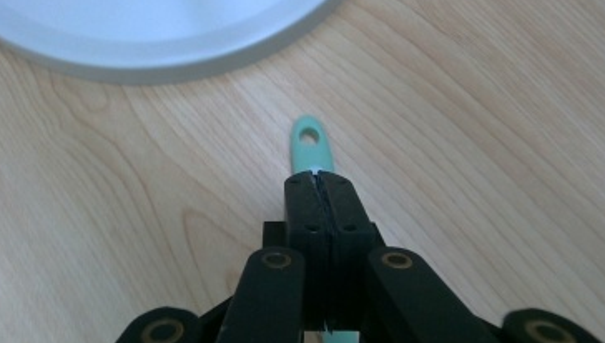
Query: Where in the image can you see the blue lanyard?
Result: can't see any blue lanyard
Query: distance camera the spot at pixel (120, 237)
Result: about 5.0 inches
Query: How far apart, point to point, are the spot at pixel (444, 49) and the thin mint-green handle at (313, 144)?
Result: about 2.8 inches
